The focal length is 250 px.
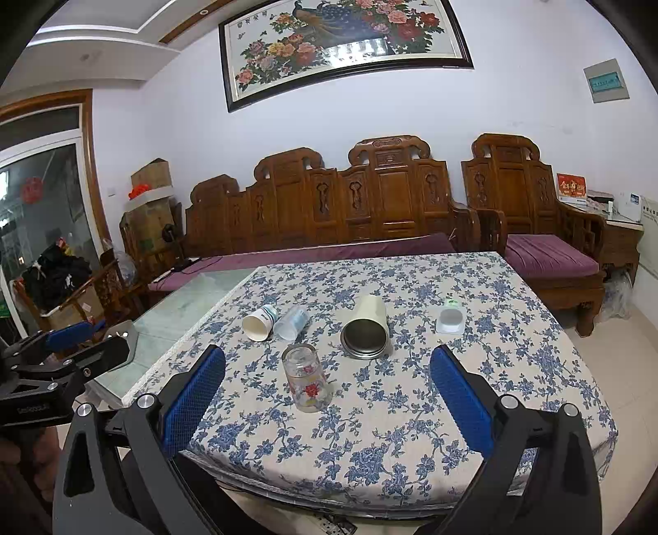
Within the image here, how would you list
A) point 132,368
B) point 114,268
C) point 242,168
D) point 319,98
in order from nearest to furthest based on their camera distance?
point 132,368 → point 114,268 → point 319,98 → point 242,168

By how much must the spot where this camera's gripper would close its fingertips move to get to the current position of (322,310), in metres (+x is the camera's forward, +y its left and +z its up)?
(0.543, 0.016, -0.052)

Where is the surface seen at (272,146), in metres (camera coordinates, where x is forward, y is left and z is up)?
(1.627, 0.395, 0.940)

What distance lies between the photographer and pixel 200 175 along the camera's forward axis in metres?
1.867

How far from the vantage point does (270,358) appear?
0.517 meters

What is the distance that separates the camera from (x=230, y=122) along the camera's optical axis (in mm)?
1615

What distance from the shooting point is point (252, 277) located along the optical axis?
38.66 inches

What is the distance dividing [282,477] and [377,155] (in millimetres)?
1621

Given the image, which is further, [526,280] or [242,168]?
[242,168]

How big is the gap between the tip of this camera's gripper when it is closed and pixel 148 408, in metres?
0.092

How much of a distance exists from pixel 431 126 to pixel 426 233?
69.9 centimetres

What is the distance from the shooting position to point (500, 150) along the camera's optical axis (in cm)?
117.7

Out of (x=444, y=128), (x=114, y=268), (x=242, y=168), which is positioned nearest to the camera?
(x=114, y=268)

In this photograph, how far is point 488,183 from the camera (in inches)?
49.99

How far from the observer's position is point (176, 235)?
6.163 ft

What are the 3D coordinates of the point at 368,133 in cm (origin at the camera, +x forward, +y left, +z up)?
(143.1, -26.3, 92.4)

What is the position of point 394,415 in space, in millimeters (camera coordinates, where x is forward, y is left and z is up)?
(338, -102, -211)

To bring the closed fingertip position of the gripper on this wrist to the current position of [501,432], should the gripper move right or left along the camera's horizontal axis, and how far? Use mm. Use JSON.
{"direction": "right", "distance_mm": 52}

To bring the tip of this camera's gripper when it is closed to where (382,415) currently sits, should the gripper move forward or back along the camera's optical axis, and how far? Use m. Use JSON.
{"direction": "forward", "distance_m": 0.212}

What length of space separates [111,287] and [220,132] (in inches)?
55.77

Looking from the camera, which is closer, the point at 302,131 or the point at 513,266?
the point at 513,266

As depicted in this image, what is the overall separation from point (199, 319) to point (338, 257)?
834 mm

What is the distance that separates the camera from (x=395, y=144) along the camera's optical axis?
1.392m

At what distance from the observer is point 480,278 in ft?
2.169

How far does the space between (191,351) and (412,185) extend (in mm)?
1442

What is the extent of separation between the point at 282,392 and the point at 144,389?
1.163 ft

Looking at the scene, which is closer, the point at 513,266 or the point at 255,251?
the point at 513,266
